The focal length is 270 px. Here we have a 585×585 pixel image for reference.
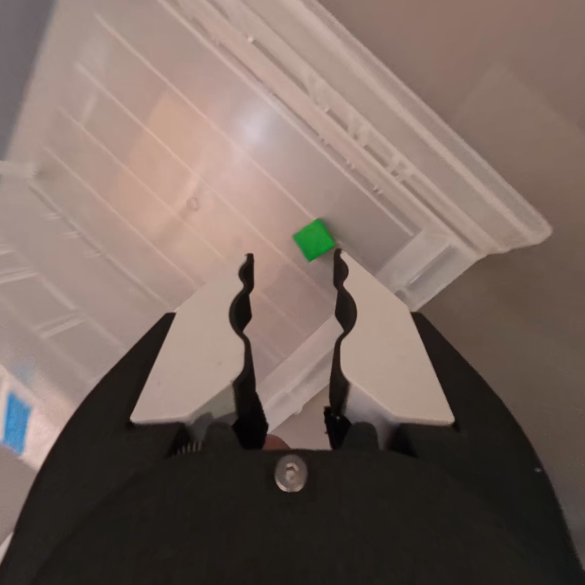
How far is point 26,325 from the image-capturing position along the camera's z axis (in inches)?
6.52

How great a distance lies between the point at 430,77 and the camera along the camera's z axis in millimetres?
150

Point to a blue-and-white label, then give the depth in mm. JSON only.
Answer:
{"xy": [13, 422], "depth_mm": 475}

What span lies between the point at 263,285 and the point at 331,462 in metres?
0.164

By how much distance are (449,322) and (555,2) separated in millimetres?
176

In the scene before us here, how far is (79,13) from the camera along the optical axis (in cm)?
18.2

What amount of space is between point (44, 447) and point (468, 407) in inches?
25.92

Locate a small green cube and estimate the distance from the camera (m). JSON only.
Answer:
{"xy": [313, 239], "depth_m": 0.169}

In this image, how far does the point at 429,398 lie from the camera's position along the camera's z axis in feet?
0.218

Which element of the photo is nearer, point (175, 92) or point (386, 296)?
point (386, 296)

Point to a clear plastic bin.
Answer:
(179,154)

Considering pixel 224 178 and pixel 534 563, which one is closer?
pixel 534 563

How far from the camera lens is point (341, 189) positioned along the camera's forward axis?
0.177 meters

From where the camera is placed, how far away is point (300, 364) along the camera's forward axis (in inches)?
7.28

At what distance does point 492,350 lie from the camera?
186mm

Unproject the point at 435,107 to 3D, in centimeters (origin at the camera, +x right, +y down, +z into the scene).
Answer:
(8.3, -10.7, 15.3)

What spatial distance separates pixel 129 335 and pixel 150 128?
0.496ft

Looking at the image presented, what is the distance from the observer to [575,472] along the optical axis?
198 mm

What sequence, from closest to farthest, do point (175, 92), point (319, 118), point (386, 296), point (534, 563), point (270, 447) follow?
point (534, 563) → point (386, 296) → point (319, 118) → point (175, 92) → point (270, 447)

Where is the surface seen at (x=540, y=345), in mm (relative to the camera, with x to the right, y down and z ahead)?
(162, 34, 179)
